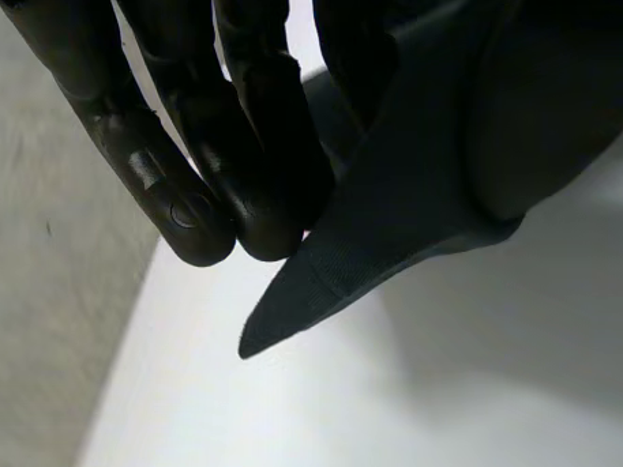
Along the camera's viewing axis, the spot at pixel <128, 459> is eighteen inches out.
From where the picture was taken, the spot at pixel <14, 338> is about twenty inches away.
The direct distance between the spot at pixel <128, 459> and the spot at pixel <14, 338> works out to six inches.
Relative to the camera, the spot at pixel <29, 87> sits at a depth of nineteen inches.
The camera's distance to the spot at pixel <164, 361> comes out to eighteen inches.
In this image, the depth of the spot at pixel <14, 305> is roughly twenty inches.
